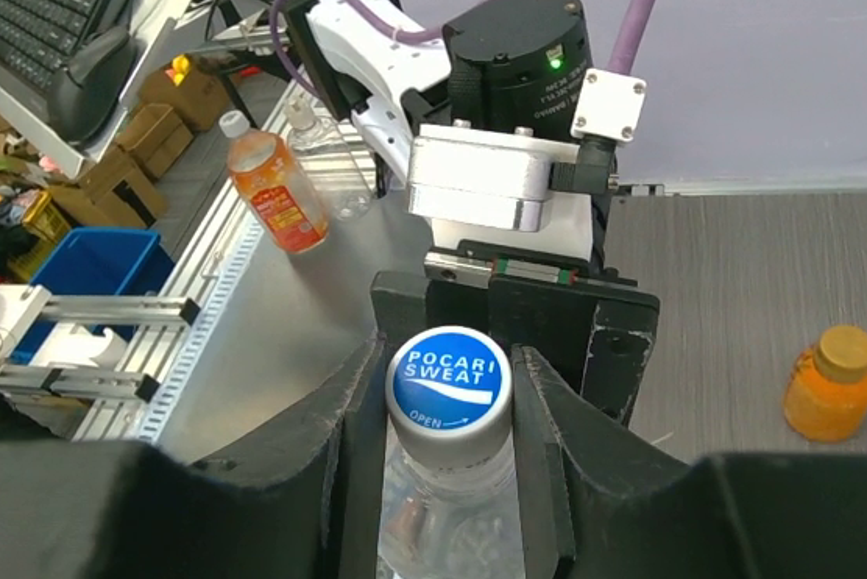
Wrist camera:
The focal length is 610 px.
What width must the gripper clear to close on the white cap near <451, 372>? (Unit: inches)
0.8 in
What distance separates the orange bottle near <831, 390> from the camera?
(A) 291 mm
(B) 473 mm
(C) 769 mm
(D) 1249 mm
(B)
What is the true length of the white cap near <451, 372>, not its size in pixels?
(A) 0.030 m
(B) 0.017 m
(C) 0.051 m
(A)
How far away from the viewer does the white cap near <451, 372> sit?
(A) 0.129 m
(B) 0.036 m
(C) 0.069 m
(A)
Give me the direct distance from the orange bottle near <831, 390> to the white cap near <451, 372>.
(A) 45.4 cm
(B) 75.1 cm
(A)
